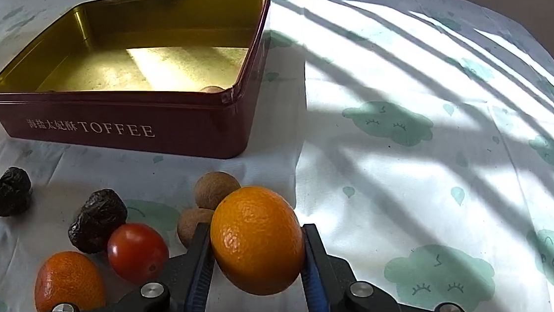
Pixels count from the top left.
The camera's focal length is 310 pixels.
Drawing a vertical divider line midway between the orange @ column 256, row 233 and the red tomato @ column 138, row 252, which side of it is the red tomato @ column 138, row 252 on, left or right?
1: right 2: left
2: left
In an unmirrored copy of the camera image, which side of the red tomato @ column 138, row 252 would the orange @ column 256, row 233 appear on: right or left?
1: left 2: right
2: right
